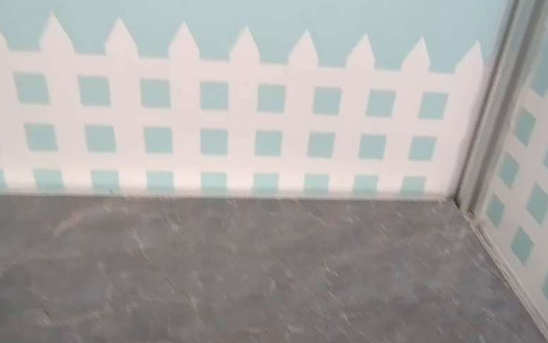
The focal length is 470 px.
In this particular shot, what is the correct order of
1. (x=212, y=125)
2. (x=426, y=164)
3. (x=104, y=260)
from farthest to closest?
(x=426, y=164) > (x=212, y=125) > (x=104, y=260)

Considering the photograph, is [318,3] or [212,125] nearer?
[318,3]

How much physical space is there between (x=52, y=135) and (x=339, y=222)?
31.2cm

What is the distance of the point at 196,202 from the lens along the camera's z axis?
1.601 ft

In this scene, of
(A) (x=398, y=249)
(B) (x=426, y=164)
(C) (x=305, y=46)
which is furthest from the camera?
(B) (x=426, y=164)

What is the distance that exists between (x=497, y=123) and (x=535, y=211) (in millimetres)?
99

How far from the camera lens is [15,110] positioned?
489 millimetres

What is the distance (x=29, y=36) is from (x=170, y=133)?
0.512ft

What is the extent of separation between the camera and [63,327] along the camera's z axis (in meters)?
0.351

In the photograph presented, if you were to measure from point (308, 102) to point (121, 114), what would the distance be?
0.645ft

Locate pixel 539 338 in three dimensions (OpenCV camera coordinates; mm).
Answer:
(213, 125, 369)

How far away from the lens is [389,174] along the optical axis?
55.7cm

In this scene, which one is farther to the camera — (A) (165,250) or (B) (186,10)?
(B) (186,10)

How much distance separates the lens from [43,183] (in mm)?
528

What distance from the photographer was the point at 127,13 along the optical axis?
1.488ft

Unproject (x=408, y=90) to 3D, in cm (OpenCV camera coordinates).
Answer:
(14.6, -8.1, 50.9)

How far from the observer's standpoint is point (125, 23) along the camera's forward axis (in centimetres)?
45.8

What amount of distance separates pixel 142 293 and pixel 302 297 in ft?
0.431

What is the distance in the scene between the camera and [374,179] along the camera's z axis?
0.558m

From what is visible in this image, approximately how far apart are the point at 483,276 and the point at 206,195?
30.4 centimetres

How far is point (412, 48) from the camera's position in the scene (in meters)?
0.487

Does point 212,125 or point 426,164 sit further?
point 426,164

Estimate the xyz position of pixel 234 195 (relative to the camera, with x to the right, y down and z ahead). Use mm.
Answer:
(-41, 24, 502)
